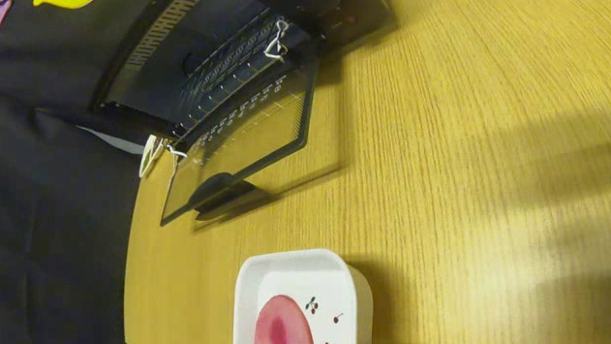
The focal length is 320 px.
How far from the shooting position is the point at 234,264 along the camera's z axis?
28.9 centimetres

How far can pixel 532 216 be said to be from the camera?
5.07 inches

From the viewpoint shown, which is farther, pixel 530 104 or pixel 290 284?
pixel 290 284

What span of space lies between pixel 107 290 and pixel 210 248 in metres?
0.830

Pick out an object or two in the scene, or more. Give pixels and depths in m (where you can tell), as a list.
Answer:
- table [561,165]: 0.127 m
- white square dish [337,295]: 0.165 m
- black toaster oven [241,39]

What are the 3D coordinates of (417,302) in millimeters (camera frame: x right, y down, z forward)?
(62, 83, 154)

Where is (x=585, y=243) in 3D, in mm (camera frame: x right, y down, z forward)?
(131, 32, 104)

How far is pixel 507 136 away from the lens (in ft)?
0.507

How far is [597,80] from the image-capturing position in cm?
12.2

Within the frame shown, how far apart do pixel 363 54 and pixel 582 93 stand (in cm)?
18.7

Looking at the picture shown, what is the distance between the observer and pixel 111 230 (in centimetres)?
97.0

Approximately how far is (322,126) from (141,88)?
0.293m

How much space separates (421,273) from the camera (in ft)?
0.524

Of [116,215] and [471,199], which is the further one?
[116,215]

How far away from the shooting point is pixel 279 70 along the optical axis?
271 mm

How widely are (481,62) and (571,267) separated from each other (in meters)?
0.162

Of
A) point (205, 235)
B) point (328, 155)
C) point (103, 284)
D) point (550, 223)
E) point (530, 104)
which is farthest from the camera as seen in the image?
point (103, 284)

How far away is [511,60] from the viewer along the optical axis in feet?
0.554
